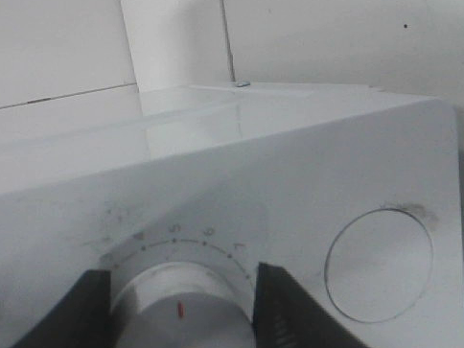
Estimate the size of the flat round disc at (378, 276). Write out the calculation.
Physical size ≈ 3.5 cm
Opposite edges: (378, 210), (378, 322)
Apparent size = 322 − 210 = 112 px
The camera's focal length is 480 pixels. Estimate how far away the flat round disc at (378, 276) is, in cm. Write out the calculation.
Distance = focal length × physical size ÷ apparent size = 480 × 3.5 ÷ 112 = 15.0 cm
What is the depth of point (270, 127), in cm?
13.5
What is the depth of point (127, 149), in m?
0.143
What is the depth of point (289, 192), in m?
0.130
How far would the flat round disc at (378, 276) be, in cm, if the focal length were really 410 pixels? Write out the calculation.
Distance = focal length × physical size ÷ apparent size = 410 × 3.5 ÷ 112 = 12.8 cm
